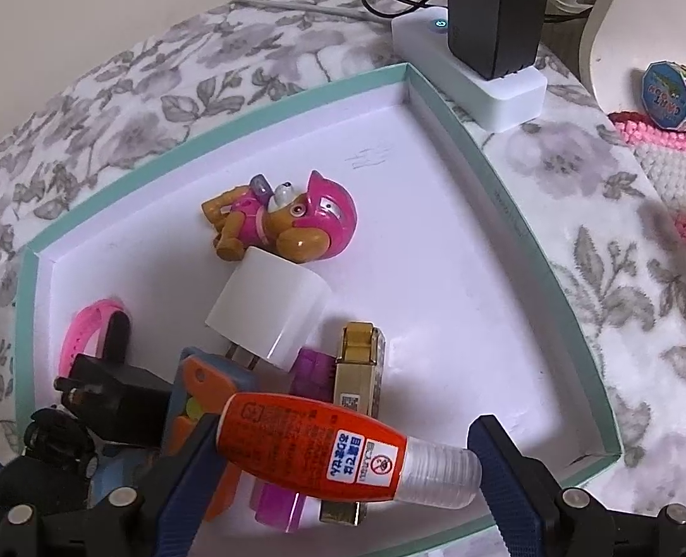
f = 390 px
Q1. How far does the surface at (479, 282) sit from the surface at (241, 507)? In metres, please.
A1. Roughly 0.153 metres in a straight line.

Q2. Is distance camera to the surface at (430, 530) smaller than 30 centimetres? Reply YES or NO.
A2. YES.

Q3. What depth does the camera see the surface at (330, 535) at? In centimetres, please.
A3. The depth is 14.0 centimetres.

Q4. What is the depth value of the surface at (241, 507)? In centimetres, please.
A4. The surface at (241, 507) sits about 15.1 centimetres away.

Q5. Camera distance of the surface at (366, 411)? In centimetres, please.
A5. Maybe 14.0 centimetres.

